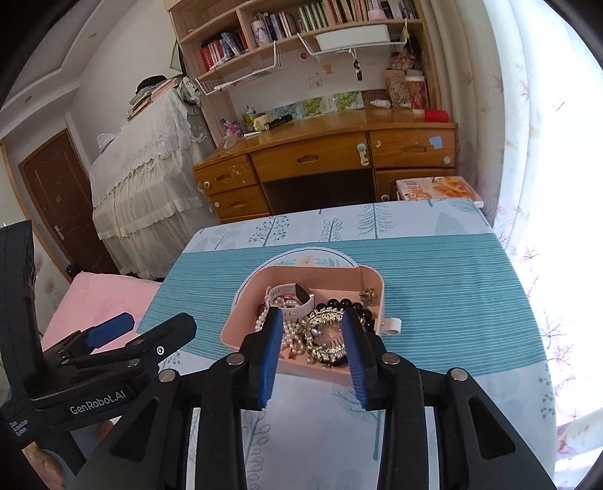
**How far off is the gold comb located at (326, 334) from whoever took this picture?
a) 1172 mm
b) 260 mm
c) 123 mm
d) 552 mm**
b) 260 mm

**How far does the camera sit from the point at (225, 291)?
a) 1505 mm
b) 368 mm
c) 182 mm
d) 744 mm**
b) 368 mm

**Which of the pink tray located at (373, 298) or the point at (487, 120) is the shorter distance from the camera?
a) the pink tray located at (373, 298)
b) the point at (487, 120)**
a) the pink tray located at (373, 298)

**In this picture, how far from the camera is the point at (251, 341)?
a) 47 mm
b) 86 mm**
b) 86 mm

